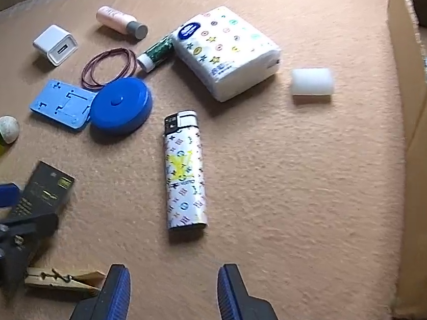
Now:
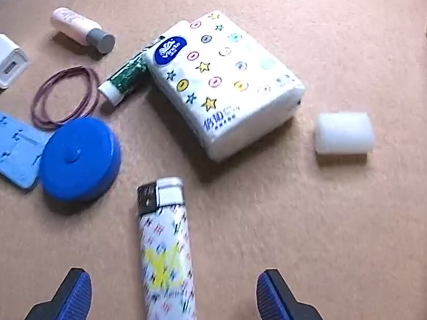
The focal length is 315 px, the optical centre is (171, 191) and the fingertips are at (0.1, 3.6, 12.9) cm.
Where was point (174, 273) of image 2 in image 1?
[189, 168]
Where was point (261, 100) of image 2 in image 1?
[249, 56]
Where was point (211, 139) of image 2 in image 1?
[215, 81]
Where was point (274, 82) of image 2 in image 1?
[258, 46]
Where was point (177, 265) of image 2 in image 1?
[191, 163]
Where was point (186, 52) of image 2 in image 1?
[200, 31]
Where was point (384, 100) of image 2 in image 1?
[346, 64]
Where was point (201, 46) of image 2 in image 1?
[210, 27]
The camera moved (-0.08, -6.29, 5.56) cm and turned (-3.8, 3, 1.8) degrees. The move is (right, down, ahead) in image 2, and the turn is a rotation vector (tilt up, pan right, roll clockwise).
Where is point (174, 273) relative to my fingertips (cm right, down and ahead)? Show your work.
Same point in image 1: (189, 168)
Lens distortion: small
Without the rotation = (189, 168) rotated by (3.8, -3, -1.8) degrees = (171, 147)
Disparity in y = 147 - 273 = -126 px
Pixels from centre = 147 - 191 = -44 px
Depth = (focal length * move down - pixels from centre * move ahead) / disparity = (315 * (-6.29) - (-44) * 5.56) / (-126) = (-1981.35 - (-244.64)) / (-126) = -1736.71 / (-126) = 13.8 cm
Right of the camera = (x - centre x) * depth / focal length = (174 - 171) * 13.8 / 315 = 0.1 cm
Down from the camera = (y - centre y) * depth / focal length = (273 - 191) * 13.8 / 315 = 3.6 cm
Offset = (right, down, depth) - fingertips = (0.1, 3.6, 13.8) - (0.1, 3.6, 12.9) = (0.0, 0.0, 0.9) cm
Between the fingers? maybe
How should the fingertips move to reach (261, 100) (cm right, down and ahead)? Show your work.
Same point in image 1: (249, 56)
Lens distortion: too large to triangulate
Estimated depth ~ 13.1 cm
Right of the camera ~ 4.0 cm
Down from the camera ~ -4.0 cm
Offset = (right, down, depth) - fingertips = (4.0, -4.0, 13.1) - (0.1, 3.6, 12.9) = (3.9, -7.6, 0.2) cm
Between the fingers? no
